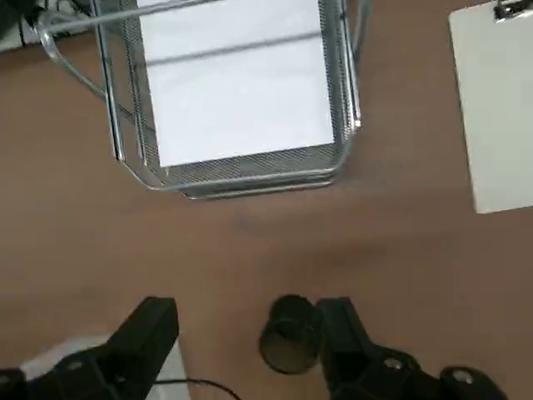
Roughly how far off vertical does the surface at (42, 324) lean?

Approximately 90°

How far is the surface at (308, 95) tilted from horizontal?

Approximately 1°

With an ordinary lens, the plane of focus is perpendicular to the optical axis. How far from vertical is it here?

Approximately 81°

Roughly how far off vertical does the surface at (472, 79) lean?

Approximately 89°

